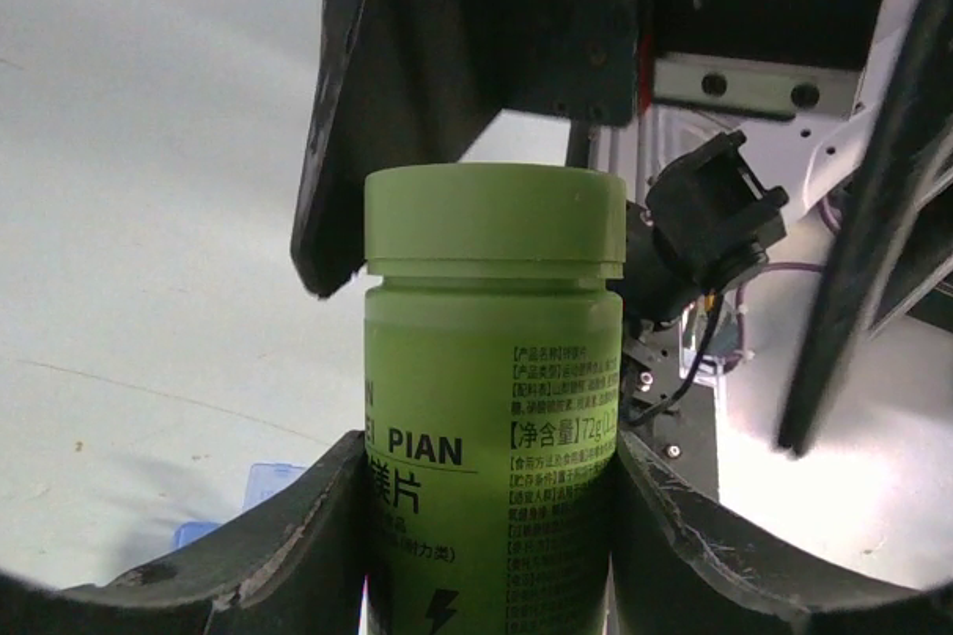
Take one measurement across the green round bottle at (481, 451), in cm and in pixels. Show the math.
True size ~ 4.4 cm
Edges: (367, 451), (612, 451)
Apparent size = 612 - 367 = 245 px
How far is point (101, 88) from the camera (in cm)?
44.2
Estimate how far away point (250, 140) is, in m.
0.47
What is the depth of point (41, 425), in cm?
33.5
